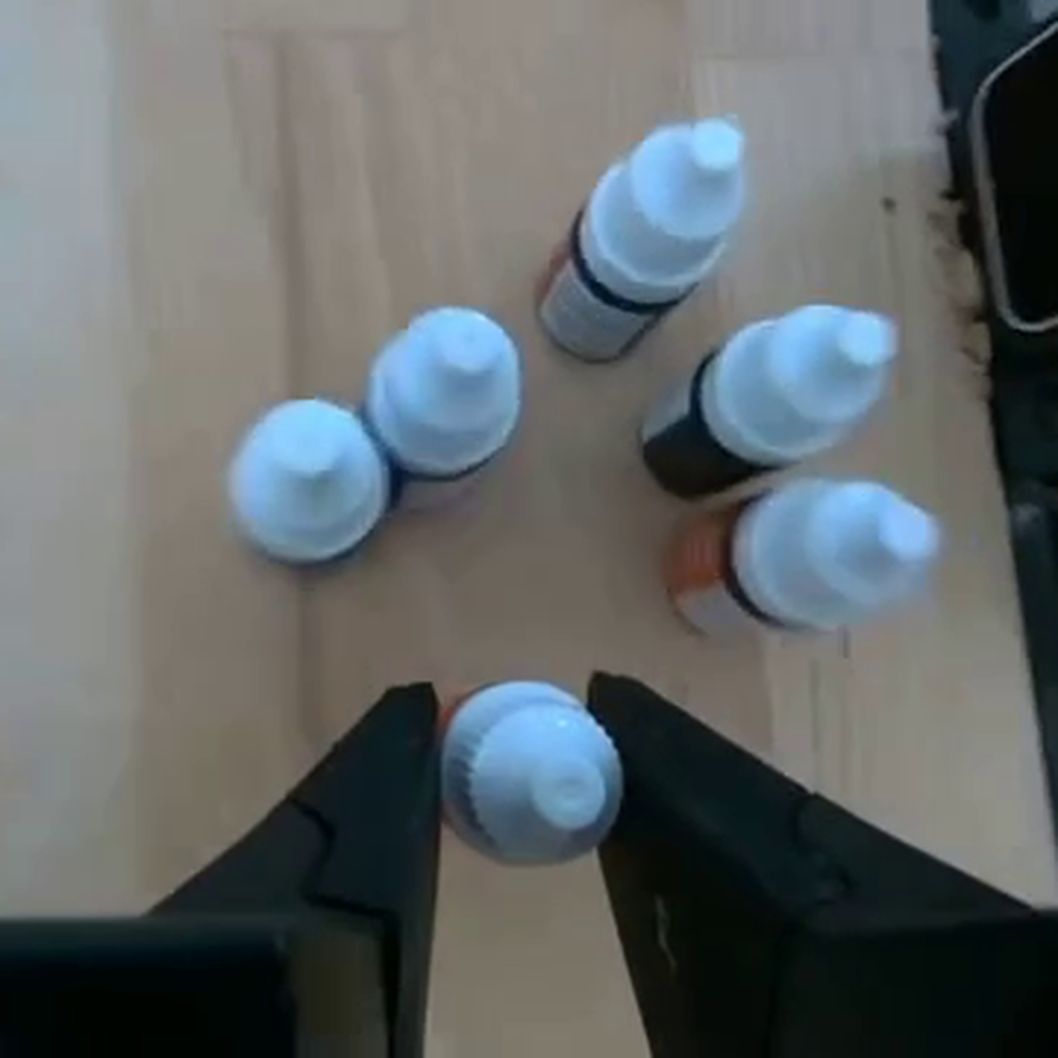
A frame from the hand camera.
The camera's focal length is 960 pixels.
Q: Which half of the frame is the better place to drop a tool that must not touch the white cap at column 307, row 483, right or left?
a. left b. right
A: b
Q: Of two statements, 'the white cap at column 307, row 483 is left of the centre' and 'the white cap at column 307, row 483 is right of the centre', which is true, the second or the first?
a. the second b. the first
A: b
